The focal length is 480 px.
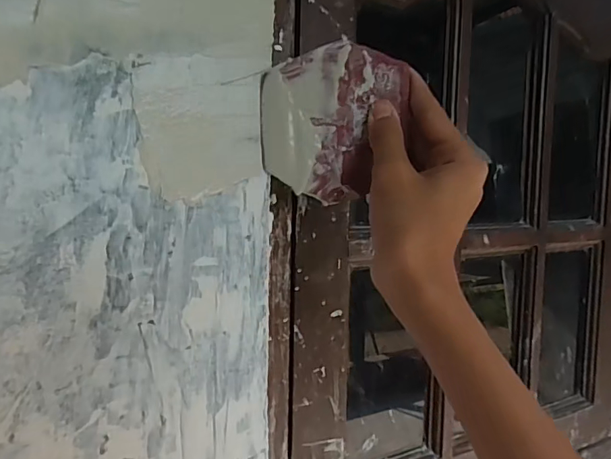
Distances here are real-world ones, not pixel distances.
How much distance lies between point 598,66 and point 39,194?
0.610 m

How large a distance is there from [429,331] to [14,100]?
0.825 ft

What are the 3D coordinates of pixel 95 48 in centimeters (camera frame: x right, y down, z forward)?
(-11.5, -9.9, 26.0)

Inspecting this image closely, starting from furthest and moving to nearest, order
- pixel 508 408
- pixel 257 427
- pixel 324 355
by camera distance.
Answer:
pixel 324 355, pixel 257 427, pixel 508 408

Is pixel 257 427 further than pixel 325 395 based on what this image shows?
No

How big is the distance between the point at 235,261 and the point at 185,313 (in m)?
0.045

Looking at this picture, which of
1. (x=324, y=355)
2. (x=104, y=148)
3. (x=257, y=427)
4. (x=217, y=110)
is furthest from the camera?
(x=324, y=355)

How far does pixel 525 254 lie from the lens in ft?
1.730

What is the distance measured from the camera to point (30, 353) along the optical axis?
0.257 meters

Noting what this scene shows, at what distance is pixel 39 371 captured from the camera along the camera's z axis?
26.1cm

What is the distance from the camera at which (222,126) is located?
0.982ft

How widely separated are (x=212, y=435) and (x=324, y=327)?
12.3 cm

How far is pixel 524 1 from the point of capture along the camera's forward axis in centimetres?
49.4

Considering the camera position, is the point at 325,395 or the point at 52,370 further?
the point at 325,395

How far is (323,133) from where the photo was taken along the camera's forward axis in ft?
1.019

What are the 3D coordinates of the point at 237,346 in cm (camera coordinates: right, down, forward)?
(-4.6, 7.9, 31.9)

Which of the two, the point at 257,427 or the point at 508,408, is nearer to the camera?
the point at 508,408

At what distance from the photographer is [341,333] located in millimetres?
400

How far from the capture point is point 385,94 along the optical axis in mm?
307

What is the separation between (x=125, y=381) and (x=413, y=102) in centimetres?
24.7

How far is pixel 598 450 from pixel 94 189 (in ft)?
2.209

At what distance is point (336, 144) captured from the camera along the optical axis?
311mm

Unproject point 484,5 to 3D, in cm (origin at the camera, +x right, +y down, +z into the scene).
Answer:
(18.2, -22.8, 48.4)
